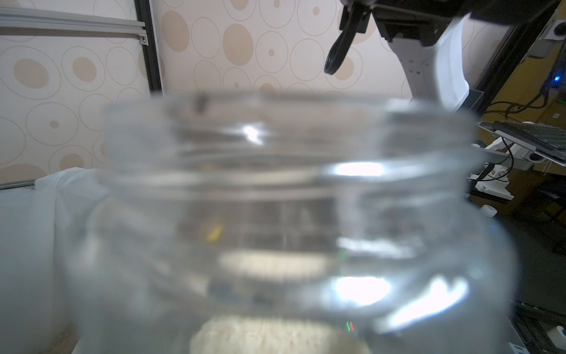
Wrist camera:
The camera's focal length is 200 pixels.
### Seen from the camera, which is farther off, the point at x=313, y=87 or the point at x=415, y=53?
point at x=313, y=87

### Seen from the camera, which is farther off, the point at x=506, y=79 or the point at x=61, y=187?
point at x=506, y=79

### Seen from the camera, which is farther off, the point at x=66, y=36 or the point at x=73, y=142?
point at x=73, y=142

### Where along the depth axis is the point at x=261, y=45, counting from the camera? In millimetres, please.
613

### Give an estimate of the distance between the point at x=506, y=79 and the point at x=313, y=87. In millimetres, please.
484

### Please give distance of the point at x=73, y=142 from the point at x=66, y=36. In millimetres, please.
252

